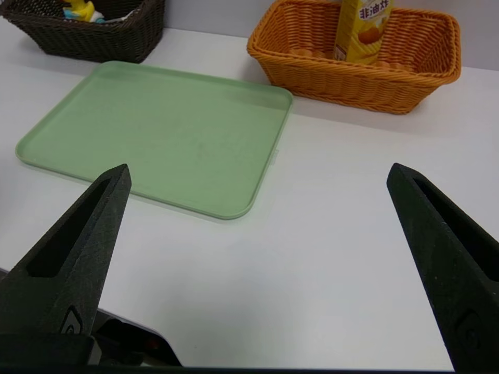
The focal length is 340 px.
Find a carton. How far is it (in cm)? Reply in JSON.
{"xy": [361, 28], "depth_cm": 48.1}
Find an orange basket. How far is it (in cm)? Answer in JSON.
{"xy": [356, 83], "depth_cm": 48.1}
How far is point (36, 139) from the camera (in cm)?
53.4
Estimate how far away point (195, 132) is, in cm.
51.6
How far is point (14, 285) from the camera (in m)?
0.069
